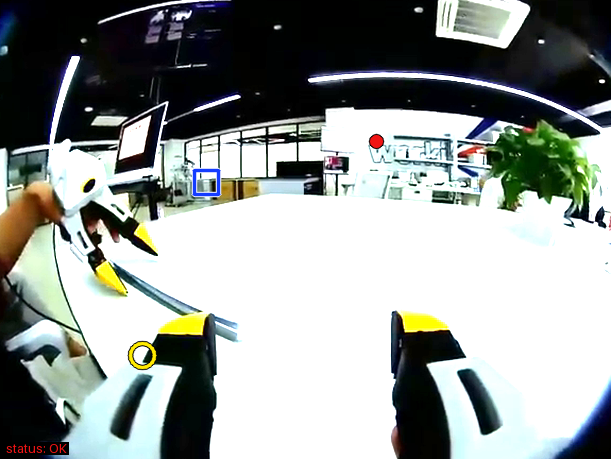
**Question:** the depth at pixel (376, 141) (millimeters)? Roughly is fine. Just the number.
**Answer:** 4871

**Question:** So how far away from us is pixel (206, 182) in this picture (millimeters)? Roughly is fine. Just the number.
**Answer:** 5525

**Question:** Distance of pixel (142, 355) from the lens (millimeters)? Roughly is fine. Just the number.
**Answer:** 126

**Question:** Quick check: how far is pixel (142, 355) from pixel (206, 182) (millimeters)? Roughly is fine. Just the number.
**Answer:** 6114

